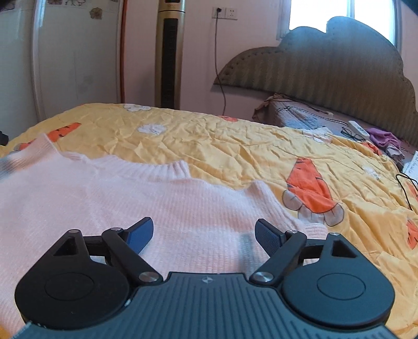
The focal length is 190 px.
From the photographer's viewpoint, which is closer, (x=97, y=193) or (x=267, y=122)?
(x=97, y=193)

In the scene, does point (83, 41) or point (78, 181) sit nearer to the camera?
point (78, 181)

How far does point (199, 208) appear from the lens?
206 mm

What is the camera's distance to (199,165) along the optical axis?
31.3cm

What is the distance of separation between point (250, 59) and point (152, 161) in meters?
1.098

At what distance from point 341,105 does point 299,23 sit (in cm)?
65.4

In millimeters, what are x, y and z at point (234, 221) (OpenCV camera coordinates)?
(28, 46, 187)

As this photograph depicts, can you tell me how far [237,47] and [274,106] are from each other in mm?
486

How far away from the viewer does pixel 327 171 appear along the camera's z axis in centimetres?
34.9

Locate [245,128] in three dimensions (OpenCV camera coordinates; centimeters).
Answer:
(10.7, -12.3, 50.1)

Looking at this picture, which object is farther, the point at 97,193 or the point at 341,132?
the point at 341,132

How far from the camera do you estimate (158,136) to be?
1.318 feet

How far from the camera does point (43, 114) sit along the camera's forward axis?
67.8cm

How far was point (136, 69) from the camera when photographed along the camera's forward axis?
1.244m

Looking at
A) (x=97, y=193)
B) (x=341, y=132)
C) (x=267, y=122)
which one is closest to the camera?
(x=97, y=193)

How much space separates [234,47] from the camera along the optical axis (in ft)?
3.467

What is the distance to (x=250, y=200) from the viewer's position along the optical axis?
0.218 metres

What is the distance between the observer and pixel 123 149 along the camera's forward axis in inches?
13.47

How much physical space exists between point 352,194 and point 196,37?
4.119 ft

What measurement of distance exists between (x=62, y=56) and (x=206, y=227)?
1116 millimetres

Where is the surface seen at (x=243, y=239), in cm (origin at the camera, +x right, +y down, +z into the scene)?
(3.4, 5.8, 16.5)

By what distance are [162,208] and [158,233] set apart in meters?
0.035

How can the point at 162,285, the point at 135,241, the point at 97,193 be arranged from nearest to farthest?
the point at 162,285
the point at 135,241
the point at 97,193
